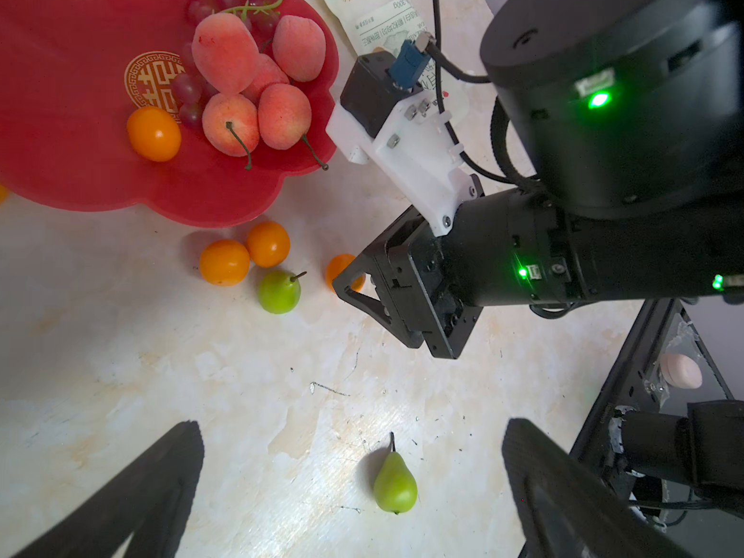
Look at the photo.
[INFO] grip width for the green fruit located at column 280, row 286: 3 cm.
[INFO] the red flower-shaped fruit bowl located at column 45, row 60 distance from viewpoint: 21 cm.
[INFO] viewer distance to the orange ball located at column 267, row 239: 23 cm.
